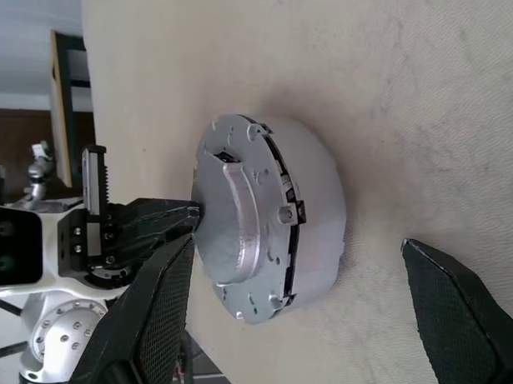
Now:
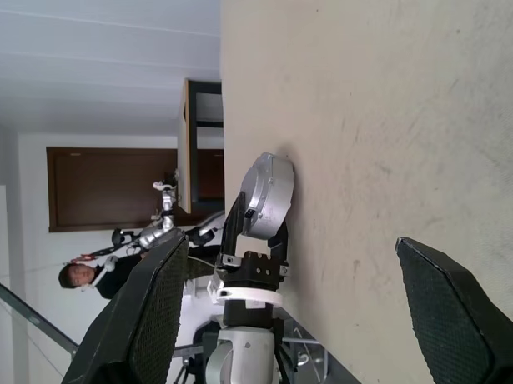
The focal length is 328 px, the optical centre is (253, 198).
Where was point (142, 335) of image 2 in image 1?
on the gripper
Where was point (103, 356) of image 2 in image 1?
on the gripper
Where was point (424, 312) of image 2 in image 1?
on the gripper
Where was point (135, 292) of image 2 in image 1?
on the gripper
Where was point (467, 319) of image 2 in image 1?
on the gripper
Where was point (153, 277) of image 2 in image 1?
on the gripper
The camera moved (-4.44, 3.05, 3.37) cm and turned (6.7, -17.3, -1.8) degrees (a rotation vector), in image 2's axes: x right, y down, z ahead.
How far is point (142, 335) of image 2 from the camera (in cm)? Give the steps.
Match in image 1: it moves with the camera, so can't triangulate
Estimated depth ≈ 6.6 cm
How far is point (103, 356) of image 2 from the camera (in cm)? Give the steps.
Match in image 1: it moves with the camera, so can't triangulate
Estimated depth ≈ 6.1 cm
